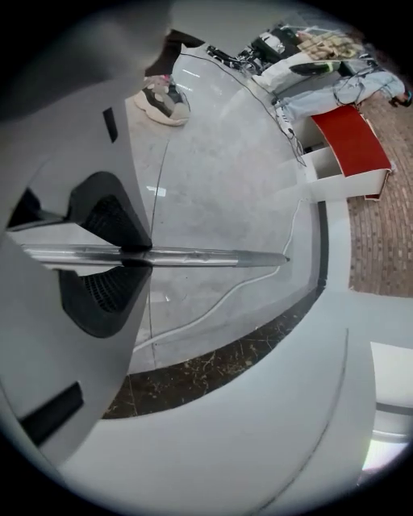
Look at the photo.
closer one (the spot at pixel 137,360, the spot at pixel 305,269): spot at pixel 137,360
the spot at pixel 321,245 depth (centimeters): 105.6
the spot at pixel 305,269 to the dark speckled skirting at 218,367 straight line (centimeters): 77.2
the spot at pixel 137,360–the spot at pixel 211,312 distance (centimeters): 17.2
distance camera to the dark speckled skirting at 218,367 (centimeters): 20.6
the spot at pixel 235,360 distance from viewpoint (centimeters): 22.8
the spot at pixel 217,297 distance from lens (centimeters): 26.0
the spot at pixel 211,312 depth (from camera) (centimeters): 24.9
